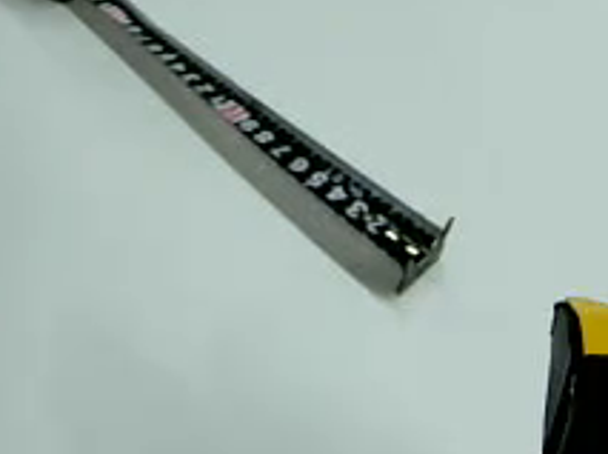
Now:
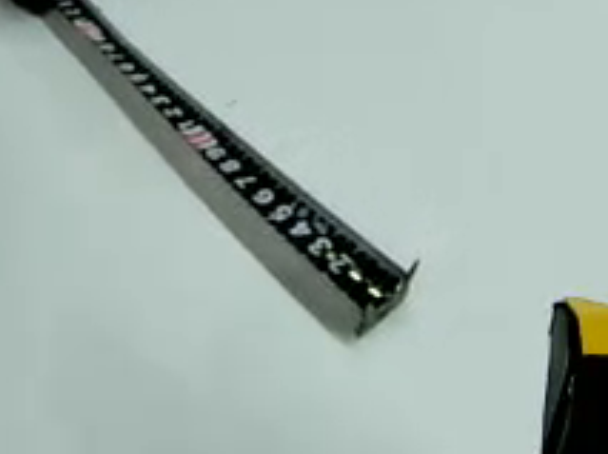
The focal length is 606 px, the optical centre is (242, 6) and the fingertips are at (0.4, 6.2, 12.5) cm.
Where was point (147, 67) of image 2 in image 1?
[175, 47]
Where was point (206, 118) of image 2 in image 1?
[238, 93]
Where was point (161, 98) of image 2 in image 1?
[191, 75]
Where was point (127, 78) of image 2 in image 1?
[156, 58]
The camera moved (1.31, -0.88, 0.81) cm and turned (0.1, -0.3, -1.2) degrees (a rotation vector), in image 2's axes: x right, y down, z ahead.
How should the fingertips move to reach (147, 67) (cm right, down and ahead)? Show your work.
Same point in image 1: (175, 47)
Lens distortion: small
Corrected for the turn = (175, 47) rotated by (-0.1, 0.3, 1.2) degrees = (177, 47)
Shift in x = 177 − 147 = 30 px
Pixels from centre = 177 − 242 = -65 px
Depth = (focal length × move right − pixels from centre × move ahead) / shift = (606 × 1.31 − (-65) × 0.81) / 30 = (793.86 − (-52.65)) / 30 = 846.51 / 30 = 28.2 cm
Right of the camera = (x − centre x) × depth / focal length = (147 − 242) × 28.2 / 606 = -4.4 cm
Down from the camera = (y − centre y) × depth / focal length = (67 − 6) × 28.2 / 606 = 2.8 cm
From the fingertips = (right, down, depth) − fingertips = (-4.4, 2.8, 28.2) − (0.4, 6.2, 12.5) = (-4.8, -3.4, 15.7) cm
Would the fingertips close on that exact spot? no
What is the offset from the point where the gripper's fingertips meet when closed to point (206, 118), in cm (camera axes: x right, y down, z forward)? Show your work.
Same point in image 1: (238, 93)
Lens distortion: small
Corrected for the turn = (238, 93) rotated by (-0.1, 0.3, 1.2) degrees = (239, 94)
Shift in x = 239 − 206 = 33 px
Pixels from centre = 239 − 242 = -3 px
Depth = (focal length × move right − pixels from centre × move ahead) / shift = (606 × 1.31 − (-3) × 0.81) / 33 = (793.86 − (-2.43)) / 33 = 796.29 / 33 = 24.1 cm
Right of the camera = (x − centre x) × depth / focal length = (206 − 242) × 24.1 / 606 = -1.4 cm
Down from the camera = (y − centre y) × depth / focal length = (118 − 6) × 24.1 / 606 = 4.5 cm
From the fingertips = (right, down, depth) − fingertips = (-1.4, 4.5, 24.1) − (0.4, 6.2, 12.5) = (-1.8, -1.7, 11.6) cm
Would the fingertips close on that exact spot? no
